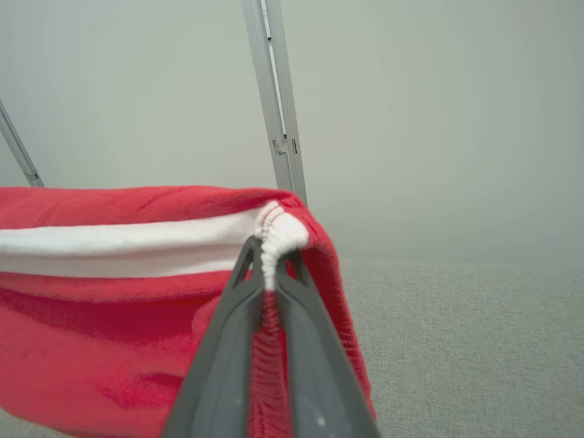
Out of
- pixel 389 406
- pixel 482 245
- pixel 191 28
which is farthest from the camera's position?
pixel 482 245

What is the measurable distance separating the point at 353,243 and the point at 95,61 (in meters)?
0.86

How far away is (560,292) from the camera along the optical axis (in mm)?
388

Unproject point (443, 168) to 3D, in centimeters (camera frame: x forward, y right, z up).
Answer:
(66.4, 31.5, 10.6)

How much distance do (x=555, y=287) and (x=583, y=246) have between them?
1.246 ft

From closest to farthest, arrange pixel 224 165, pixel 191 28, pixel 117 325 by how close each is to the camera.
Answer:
1. pixel 117 325
2. pixel 191 28
3. pixel 224 165

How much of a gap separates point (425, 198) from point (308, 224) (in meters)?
0.67

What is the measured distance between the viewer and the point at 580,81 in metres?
0.54

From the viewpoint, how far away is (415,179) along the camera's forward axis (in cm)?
69.2

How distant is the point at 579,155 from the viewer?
0.59m

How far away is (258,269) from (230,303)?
0.050ft

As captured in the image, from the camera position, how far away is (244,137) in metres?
0.75

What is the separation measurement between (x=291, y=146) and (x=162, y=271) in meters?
0.64

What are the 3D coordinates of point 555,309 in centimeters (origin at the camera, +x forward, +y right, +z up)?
(36.3, 29.7, -10.3)

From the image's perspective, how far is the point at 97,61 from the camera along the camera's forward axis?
75.8cm

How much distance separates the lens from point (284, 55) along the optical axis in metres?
0.64

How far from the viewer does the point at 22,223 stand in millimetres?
150

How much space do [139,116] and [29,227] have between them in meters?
0.77

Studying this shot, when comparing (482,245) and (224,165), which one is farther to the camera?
(224,165)

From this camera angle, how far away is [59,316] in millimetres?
157

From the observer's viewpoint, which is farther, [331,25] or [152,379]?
[331,25]

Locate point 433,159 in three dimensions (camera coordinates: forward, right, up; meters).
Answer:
(0.662, 0.294, 0.124)

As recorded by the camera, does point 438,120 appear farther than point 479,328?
Yes
